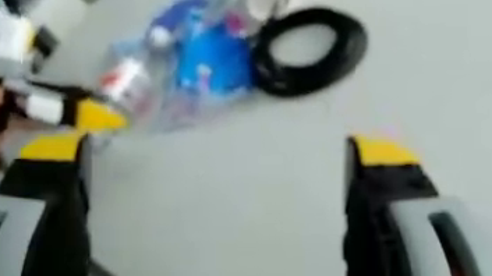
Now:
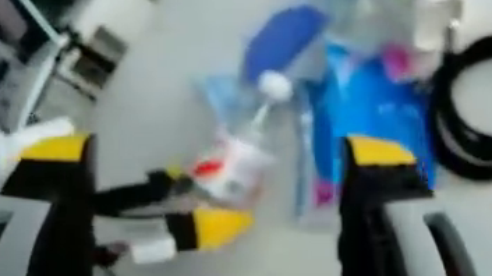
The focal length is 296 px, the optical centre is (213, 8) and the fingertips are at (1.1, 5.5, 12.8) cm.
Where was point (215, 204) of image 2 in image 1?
[107, 102]
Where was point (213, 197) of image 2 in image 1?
[110, 99]
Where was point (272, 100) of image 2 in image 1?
[153, 47]
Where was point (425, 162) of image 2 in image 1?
[247, 86]
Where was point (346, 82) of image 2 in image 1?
[197, 37]
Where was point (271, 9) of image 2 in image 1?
out of view
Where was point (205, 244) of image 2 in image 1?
[84, 126]
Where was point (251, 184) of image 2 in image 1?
[140, 98]
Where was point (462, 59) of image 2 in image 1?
[283, 23]
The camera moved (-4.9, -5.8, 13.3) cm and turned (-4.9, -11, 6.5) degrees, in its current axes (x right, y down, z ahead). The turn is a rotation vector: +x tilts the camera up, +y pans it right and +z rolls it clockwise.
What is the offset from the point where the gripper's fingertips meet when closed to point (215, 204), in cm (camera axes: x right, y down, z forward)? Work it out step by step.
Match in image 1: (107, 102)
Lens distortion: too large to triangulate
Depth ≈ 19.9 cm
Right of the camera ≈ 0.2 cm
Down from the camera ≈ 15.6 cm
Offset = (right, down, depth) − fingertips = (0.2, 15.6, 19.9) − (1.1, 5.5, 12.8) = (-0.9, 10.1, 7.1) cm
If I closed now, would that point be between the fingertips? no
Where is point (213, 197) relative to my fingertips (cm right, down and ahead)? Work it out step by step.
Match in image 1: (110, 99)
Lens distortion: too large to triangulate
Depth ≈ 19.8 cm
Right of the camera ≈ 0.0 cm
Down from the camera ≈ 14.8 cm
Offset = (right, down, depth) − fingertips = (0.0, 14.8, 19.8) − (1.1, 5.5, 12.8) = (-1.1, 9.3, 7.0) cm
If I closed now, would that point be between the fingertips? no
